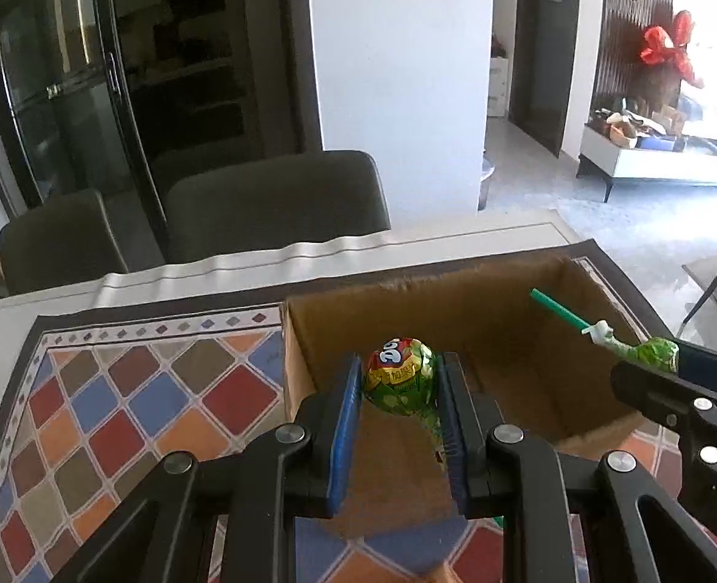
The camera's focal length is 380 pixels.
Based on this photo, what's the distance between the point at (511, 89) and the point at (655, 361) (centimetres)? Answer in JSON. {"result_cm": 356.1}
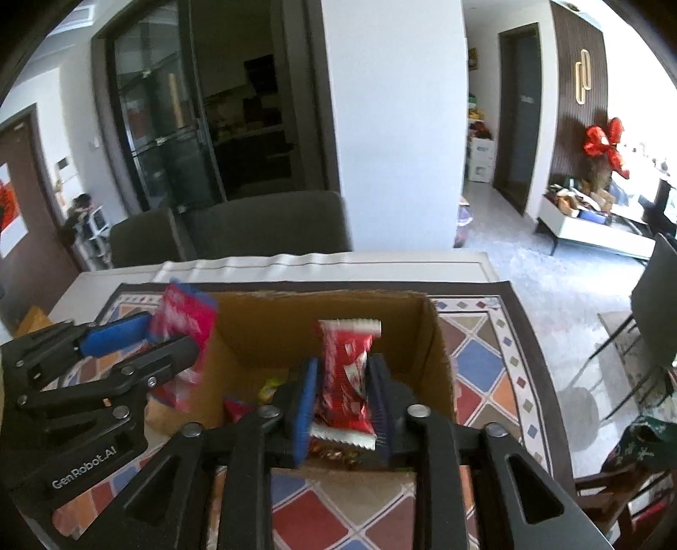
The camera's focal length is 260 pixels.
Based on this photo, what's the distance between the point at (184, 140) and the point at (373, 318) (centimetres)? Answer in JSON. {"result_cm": 159.7}
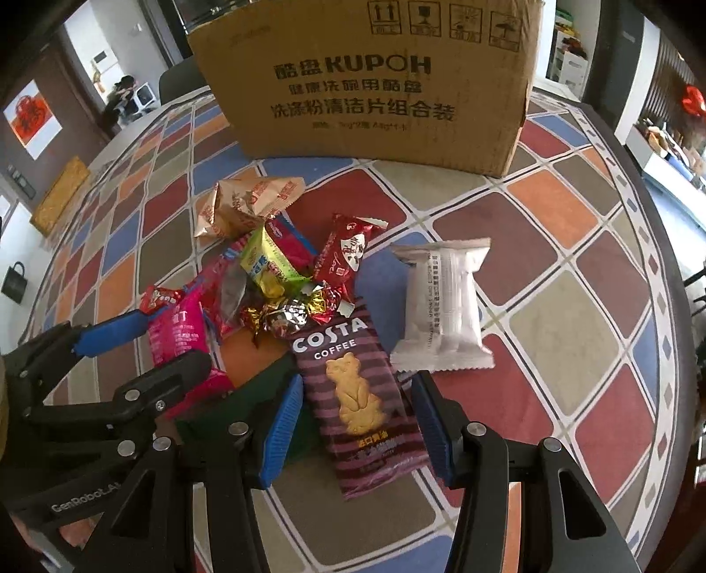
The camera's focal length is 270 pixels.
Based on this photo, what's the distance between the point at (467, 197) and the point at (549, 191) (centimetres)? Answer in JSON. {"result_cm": 7.8}
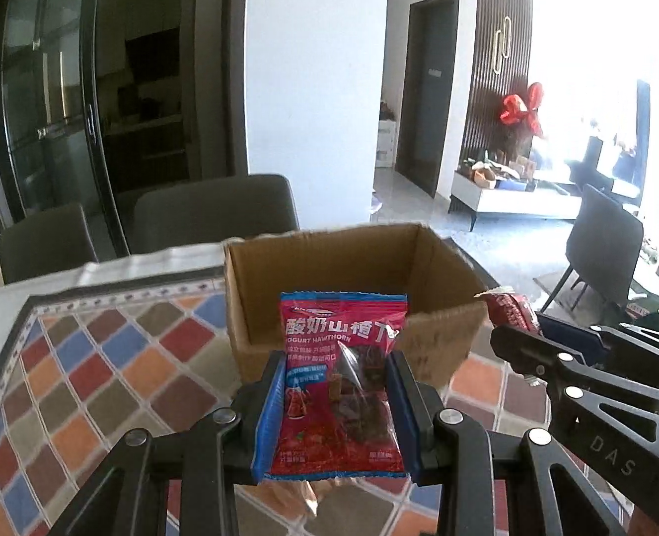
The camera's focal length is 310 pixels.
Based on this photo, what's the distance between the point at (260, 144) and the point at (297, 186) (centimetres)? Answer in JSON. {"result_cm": 26.5}
